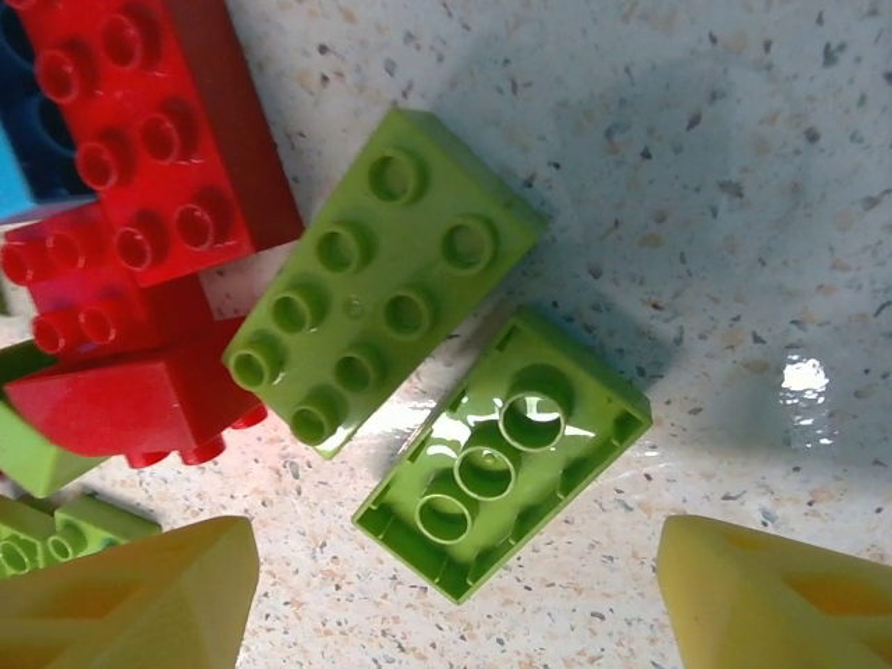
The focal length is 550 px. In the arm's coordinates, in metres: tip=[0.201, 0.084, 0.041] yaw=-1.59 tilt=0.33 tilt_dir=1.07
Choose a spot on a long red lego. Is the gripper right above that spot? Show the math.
Long red lego: at (147, 77)
Where the gripper would land: (486, 474)
Error right in the image ≈ -0.061 m
Error up in the image ≈ 0.078 m
Image right, in the arm's axes = (cos(yaw), sin(yaw)) = (cos(-1.59), sin(-1.59)) = (-0.019, -1.000)
Image up, in the arm's axes = (-sin(yaw), cos(yaw)) = (1.000, -0.019)
Move = error right × image right + error up × image up = -0.061 × (-0.019, -1.000) + 0.078 × (1.000, -0.019) = (0.079, 0.060) m
Target = tip + move = (0.201, 0.084) + (0.079, 0.060) = (0.280, 0.144) m
Length of the move = √(0.079² + 0.060²) = 0.099 m
Lined up (within 0.02 m)? 0.099 ≥ 0.02, so no
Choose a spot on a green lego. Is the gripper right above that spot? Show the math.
Green lego: at (540, 417)
Where the gripper would land: (486, 474)
Error right in the image ≈ 0.010 m
Error up in the image ≈ 0.013 m
Image right, in the arm's axes = (cos(yaw), sin(yaw)) = (cos(-1.59), sin(-1.59)) = (-0.019, -1.000)
Image up, in the arm's axes = (-sin(yaw), cos(yaw)) = (1.000, -0.019)
Move = error right × image right + error up × image up = 0.010 × (-0.019, -1.000) + 0.013 × (1.000, -0.019) = (0.013, -0.010) m
Target = tip + move = (0.201, 0.084) + (0.013, -0.010) = (0.214, 0.074) m
Length of the move = √(0.013² + (-0.010)²) = 0.016 m
Lined up (within 0.02 m)? 0.016 < 0.02, so yes
